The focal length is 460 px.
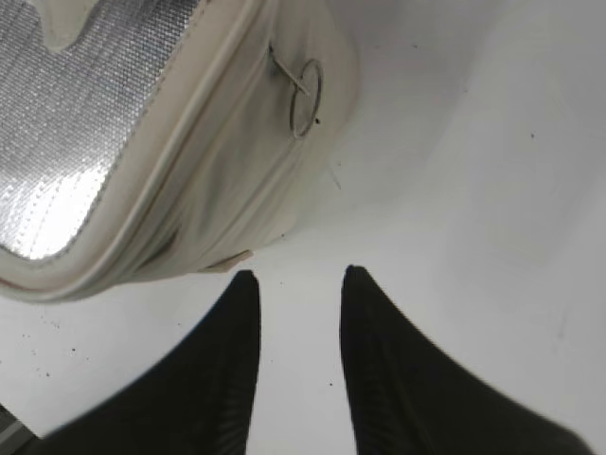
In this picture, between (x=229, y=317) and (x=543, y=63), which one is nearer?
(x=229, y=317)

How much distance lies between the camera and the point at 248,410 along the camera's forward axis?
0.340 ft

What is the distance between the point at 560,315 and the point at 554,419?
48 mm

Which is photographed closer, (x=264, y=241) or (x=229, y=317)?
(x=229, y=317)

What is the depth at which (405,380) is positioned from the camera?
72 mm

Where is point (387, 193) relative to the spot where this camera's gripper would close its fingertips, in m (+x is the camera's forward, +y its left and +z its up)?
(0.123, -0.045, 0.034)

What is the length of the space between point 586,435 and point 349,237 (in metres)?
0.14

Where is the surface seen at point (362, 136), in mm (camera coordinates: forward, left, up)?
(250, -31, 39)

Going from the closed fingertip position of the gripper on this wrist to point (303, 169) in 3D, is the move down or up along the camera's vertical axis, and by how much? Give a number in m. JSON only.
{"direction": "up", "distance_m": 0.048}

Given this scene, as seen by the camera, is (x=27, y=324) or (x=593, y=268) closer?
(x=593, y=268)

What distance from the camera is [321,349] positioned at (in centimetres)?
24.9

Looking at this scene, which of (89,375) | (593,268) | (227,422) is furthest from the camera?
(89,375)

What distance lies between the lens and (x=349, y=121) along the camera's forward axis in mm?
252

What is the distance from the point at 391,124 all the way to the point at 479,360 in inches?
4.96

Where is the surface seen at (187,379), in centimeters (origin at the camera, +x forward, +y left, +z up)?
(7.3, 1.8, -2.6)

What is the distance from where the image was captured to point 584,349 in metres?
0.22

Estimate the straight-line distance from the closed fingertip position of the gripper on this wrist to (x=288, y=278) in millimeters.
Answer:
136

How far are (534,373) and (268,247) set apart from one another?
0.15 meters

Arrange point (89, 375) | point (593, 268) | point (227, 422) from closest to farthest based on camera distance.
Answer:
1. point (227, 422)
2. point (593, 268)
3. point (89, 375)

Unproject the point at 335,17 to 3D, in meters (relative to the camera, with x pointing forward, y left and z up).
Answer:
(0.257, -0.017, 0.106)

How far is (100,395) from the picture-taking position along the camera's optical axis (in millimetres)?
284

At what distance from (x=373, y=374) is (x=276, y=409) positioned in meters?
0.19

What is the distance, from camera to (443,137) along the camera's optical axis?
23.9cm

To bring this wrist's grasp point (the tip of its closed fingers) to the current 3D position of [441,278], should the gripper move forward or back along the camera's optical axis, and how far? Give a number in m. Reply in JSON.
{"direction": "forward", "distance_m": 0.113}

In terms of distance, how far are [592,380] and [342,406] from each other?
118 millimetres

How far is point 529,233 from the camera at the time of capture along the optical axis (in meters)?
0.23

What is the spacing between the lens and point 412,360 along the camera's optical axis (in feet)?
0.26
